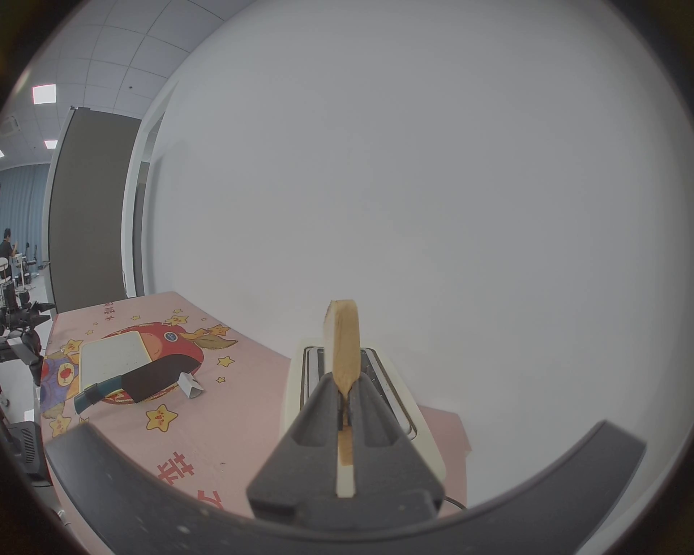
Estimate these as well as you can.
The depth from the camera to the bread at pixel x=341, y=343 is 7.9 cm.
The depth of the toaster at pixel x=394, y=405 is 15.8 cm.
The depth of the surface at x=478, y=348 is 27.7 cm.
